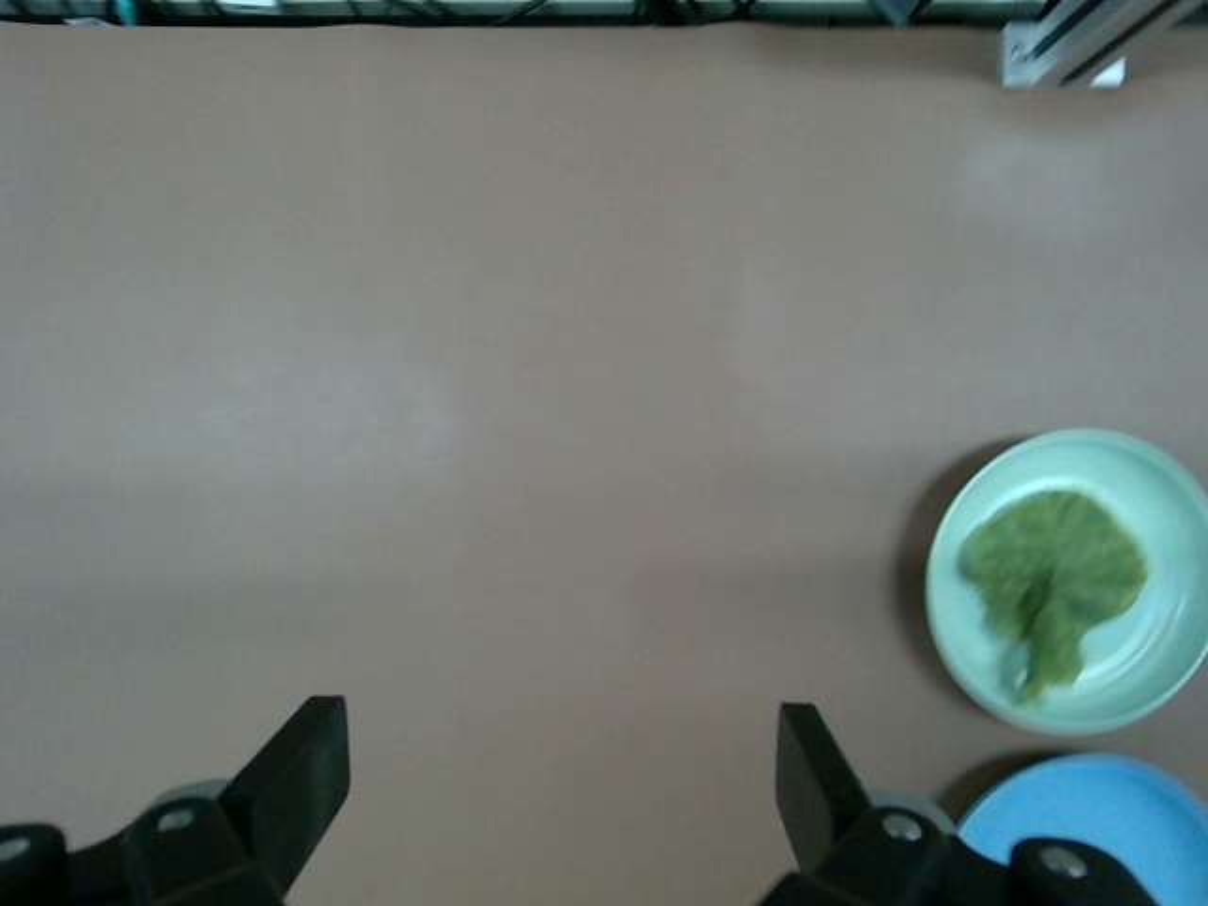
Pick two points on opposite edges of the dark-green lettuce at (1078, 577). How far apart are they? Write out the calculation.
Real size ≈ 10.7 cm
Opposite edges: (988, 618), (1139, 550)
Apparent size = √((1139 - 988)² + (618 - 550)²) = 166 px
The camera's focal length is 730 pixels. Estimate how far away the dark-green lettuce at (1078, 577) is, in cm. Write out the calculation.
Depth = focal length · real size / apparent size = 730 · 10.7 / 166 = 47.1 cm
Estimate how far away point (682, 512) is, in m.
0.500
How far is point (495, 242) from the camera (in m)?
0.494
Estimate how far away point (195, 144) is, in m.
0.489
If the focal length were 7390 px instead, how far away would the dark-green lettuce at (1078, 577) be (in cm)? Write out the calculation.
Depth = focal length · real size / apparent size = 7390 · 10.7 / 166 = 476.3 cm
